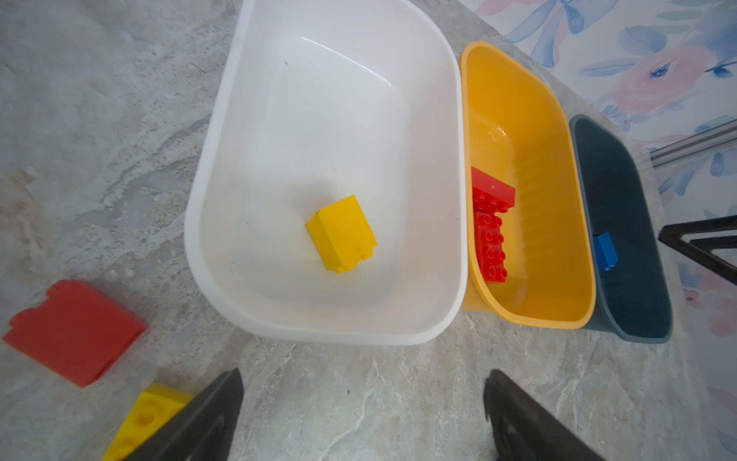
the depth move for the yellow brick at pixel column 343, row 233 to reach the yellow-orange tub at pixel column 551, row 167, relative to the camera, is farther
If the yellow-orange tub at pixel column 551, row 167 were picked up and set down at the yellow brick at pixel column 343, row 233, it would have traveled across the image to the left.
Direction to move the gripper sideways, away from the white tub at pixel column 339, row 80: right.
